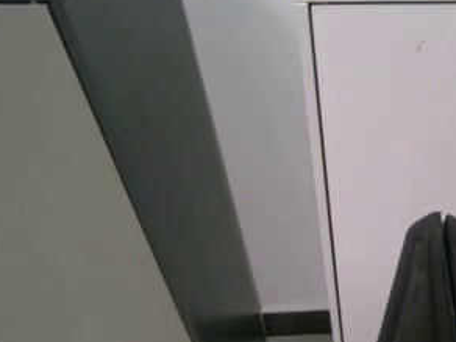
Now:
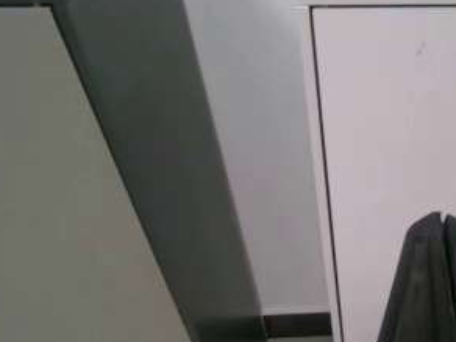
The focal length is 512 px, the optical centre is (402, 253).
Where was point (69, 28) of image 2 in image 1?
[66, 27]
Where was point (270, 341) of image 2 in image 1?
[270, 339]
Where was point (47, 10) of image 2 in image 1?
[44, 7]
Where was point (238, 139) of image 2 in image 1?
[237, 137]
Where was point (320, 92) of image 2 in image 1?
[320, 91]
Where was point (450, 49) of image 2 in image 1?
[450, 47]
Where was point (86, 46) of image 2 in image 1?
[84, 44]
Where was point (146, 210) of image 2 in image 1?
[144, 209]
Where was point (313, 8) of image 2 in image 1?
[311, 5]
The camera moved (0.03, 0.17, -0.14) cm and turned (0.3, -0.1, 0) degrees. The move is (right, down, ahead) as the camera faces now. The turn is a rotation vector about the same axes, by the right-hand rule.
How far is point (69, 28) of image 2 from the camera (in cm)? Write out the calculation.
In image 1: (66, 27)
Lens distortion: too large to triangulate
Estimated depth ≈ 36.5 cm
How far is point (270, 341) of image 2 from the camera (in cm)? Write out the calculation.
In image 1: (270, 339)
Lens distortion: small
Corrected for the turn = (270, 339) rotated by (-0.3, 0.1, 0) degrees = (271, 342)
Shift in x = 271 - 270 = 1 px, too small to triangulate
Estimated depth ≈ 98.8 cm
